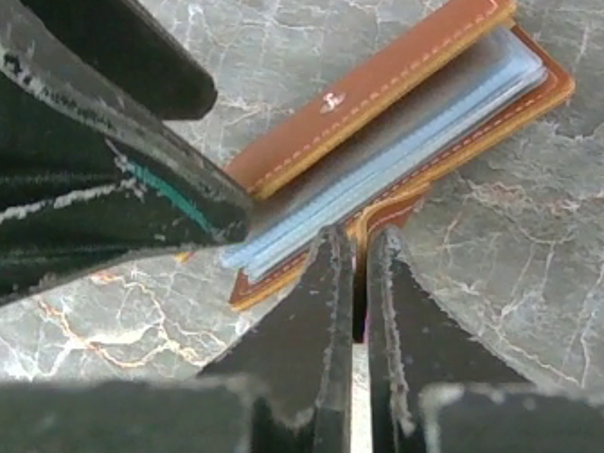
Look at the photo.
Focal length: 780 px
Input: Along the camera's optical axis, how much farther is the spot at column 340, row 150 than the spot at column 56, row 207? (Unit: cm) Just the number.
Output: 2.8
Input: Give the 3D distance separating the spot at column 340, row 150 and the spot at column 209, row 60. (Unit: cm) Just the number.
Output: 11.8
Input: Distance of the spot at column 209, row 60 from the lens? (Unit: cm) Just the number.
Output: 28.7
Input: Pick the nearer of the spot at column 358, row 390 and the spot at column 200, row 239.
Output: spot at column 358, row 390
